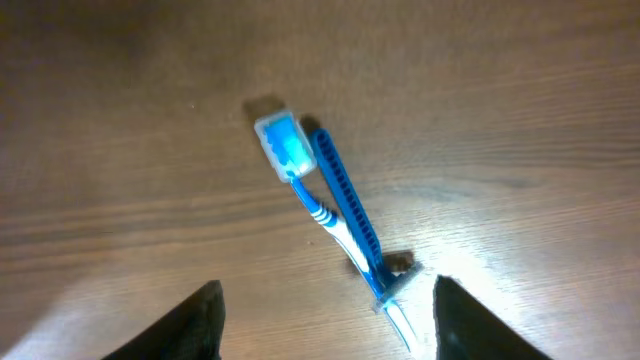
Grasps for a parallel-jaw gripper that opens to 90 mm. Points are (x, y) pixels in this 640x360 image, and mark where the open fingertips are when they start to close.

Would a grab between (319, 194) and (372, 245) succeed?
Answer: No

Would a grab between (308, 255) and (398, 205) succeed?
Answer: Yes

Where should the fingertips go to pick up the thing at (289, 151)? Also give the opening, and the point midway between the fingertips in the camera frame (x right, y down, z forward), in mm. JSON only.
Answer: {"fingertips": [[317, 244], [381, 204]], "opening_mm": 48, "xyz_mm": [20, 29, 203]}

